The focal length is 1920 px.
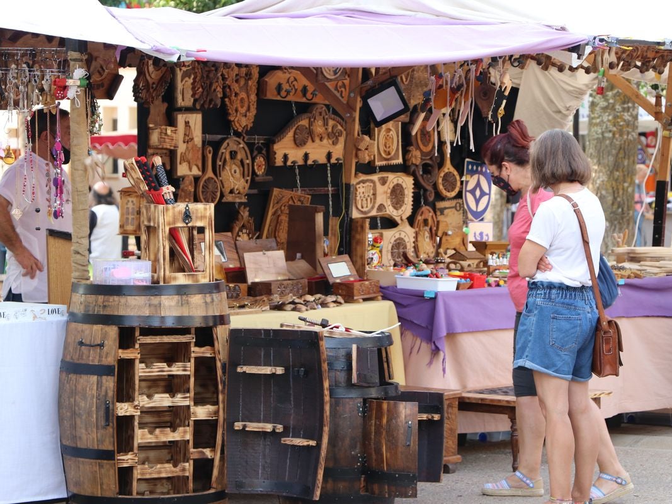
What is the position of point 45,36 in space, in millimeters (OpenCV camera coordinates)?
(-1388, -1028, 9197)

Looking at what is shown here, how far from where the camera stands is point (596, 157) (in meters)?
21.4

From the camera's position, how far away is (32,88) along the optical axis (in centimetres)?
830

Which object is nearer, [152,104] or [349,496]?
[349,496]

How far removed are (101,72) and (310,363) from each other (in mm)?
3651

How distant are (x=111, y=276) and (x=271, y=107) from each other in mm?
4976

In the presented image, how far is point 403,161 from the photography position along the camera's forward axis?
47.4 feet

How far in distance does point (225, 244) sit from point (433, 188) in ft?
13.0

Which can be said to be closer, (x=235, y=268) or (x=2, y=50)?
(x=2, y=50)

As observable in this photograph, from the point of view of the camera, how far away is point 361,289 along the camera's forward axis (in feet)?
35.0

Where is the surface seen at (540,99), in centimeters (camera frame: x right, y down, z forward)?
(167, -125, 1572)

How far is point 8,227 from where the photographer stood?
32.6ft

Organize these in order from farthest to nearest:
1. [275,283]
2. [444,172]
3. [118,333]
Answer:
1. [444,172]
2. [275,283]
3. [118,333]

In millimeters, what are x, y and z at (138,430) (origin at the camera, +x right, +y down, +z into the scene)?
(-780, 706, 7609)

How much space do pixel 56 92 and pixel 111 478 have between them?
5.17 feet

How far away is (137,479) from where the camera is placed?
7.62 m

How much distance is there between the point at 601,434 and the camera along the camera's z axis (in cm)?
862

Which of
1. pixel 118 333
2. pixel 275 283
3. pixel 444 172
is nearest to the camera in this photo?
pixel 118 333

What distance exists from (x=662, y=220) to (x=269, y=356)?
741cm

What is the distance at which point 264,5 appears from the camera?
11212mm

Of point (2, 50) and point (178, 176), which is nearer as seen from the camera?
point (2, 50)

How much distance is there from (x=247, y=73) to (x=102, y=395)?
4915 mm

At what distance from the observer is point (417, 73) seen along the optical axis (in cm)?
1347
